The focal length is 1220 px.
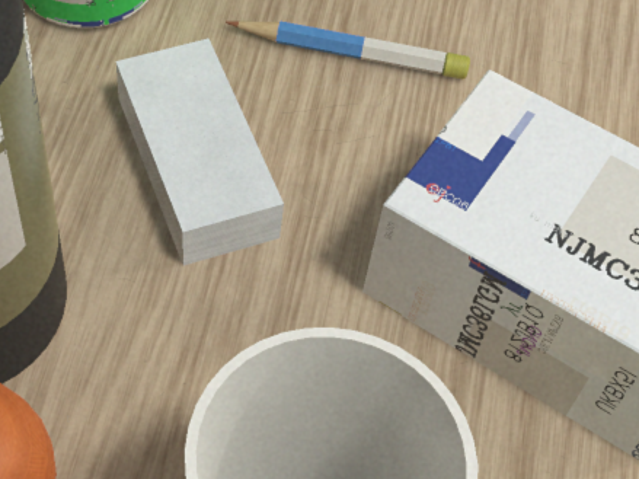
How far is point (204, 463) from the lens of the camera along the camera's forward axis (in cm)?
34.7

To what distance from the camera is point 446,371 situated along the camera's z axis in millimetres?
476

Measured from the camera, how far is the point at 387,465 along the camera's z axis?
0.389 m

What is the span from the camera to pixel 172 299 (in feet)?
1.581

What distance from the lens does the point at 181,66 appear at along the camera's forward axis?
1.684 ft

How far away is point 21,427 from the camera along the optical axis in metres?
0.392

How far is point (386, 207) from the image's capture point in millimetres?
439
